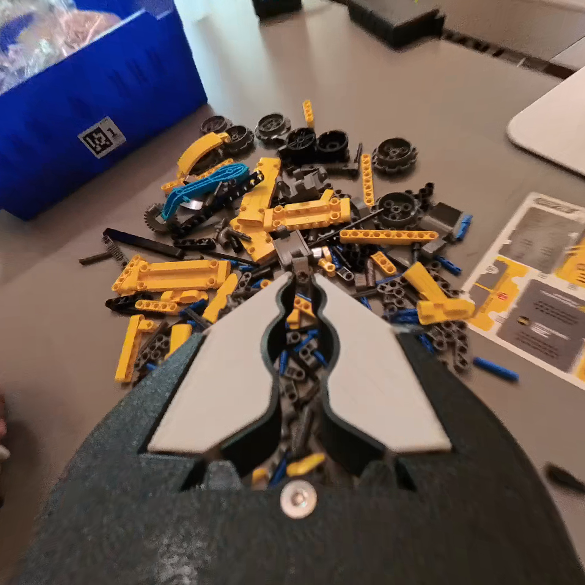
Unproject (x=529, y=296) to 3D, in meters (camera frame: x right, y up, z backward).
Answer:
(0.157, -0.004, -0.193)

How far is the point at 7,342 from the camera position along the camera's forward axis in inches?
11.23

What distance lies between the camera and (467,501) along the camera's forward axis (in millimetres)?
52

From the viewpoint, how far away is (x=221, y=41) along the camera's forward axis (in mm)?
504

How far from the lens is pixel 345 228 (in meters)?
0.240

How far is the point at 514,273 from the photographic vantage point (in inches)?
8.01

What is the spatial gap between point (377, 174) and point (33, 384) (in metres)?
0.340

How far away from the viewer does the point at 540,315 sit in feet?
0.608

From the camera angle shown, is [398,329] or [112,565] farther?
[398,329]

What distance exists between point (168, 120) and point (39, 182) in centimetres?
16.1

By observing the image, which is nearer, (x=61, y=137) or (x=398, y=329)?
(x=398, y=329)

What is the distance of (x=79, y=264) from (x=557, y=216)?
416 mm

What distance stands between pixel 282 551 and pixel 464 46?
0.495 metres

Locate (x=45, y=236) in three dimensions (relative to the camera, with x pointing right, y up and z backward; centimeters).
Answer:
(-26.9, 5.9, -35.3)

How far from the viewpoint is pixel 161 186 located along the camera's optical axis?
1.093 feet

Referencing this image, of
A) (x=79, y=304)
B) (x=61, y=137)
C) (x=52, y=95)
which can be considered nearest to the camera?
(x=79, y=304)

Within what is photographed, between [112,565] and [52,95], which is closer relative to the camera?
[112,565]

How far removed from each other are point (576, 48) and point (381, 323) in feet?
1.347

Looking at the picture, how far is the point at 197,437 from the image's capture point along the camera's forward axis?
6.5 cm

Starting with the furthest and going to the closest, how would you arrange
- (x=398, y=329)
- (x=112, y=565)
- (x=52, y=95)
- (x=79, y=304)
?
1. (x=52, y=95)
2. (x=79, y=304)
3. (x=398, y=329)
4. (x=112, y=565)

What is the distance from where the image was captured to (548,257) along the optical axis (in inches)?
7.99

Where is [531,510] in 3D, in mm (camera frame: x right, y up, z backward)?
(43, -39, -50)

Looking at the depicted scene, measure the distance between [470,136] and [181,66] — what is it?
0.325m
